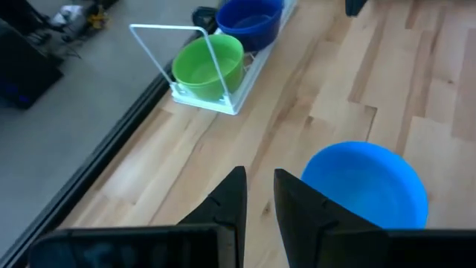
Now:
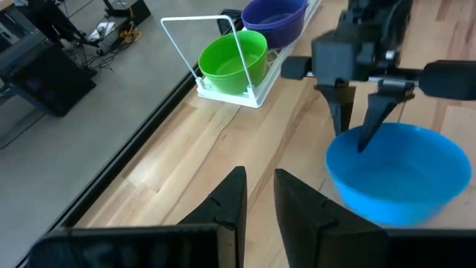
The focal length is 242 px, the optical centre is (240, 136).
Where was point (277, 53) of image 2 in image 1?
[253, 57]
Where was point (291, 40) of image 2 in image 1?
[267, 43]
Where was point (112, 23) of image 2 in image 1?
[78, 6]
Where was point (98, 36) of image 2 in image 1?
[63, 21]
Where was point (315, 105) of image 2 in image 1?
[292, 113]
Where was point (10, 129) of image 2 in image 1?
out of view
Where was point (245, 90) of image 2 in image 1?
[221, 97]
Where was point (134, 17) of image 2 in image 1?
[103, 1]
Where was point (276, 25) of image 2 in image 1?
[251, 30]
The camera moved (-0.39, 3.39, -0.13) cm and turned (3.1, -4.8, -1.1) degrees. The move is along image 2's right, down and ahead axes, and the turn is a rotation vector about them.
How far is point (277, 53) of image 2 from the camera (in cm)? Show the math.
Match in image 1: (253, 57)
Lens distortion: small
Corrected for the turn = (253, 57) rotated by (-3.1, 4.8, 1.1) degrees = (274, 71)
Disparity in y = 71 - 53 = 18 px
Pixels from centre = 71 - 136 = -65 px
Depth = (focal length * move down - pixels from centre * move ahead) / disparity = (242 * 3.39 - (-65) * (-0.13)) / 18 = (820.38 - 8.45) / 18 = 811.93 / 18 = 45.1 cm
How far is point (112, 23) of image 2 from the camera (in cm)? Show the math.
Match in image 1: (78, 6)
Lens distortion: small
Corrected for the turn = (78, 6) rotated by (-3.1, 4.8, 1.1) degrees = (112, 26)
Disparity in y = 26 - 23 = 3 px, too small to triangulate
Depth by eye: about 277.7 cm
